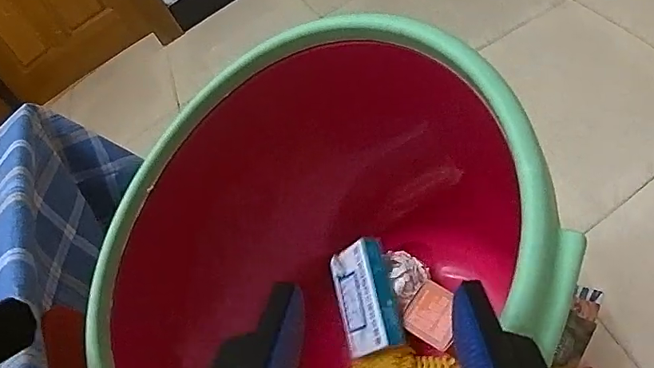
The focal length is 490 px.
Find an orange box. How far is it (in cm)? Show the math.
Location: (428, 316)
Opposite edges: (420, 338), (450, 293)
Span in the image = √((450 - 420)² + (338 - 293)²) = 54 px
Actual span ≈ 4.3 cm
Distance from the camera = focal length · actual span / span in the image = 490 · 4.3 / 54 = 39.0 cm
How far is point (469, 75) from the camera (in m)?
0.207
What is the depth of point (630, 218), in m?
0.702
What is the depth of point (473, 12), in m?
1.181
